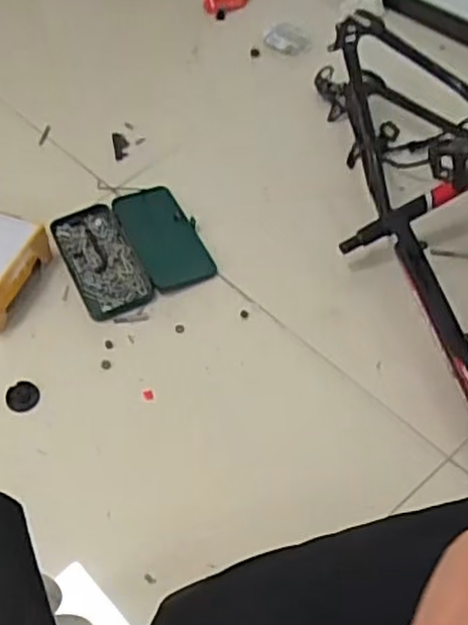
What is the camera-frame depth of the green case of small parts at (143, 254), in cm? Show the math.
Edge pixels: (71, 277), (195, 223)
Actual size across the view ≈ 24.7 cm
Apparent size = √((195 - 71)² + (277 - 223)²) = 135 px
Focal length ≈ 690 px
Depth = focal length · actual size / apparent size = 690 · 24.7 / 135 = 126.2 cm
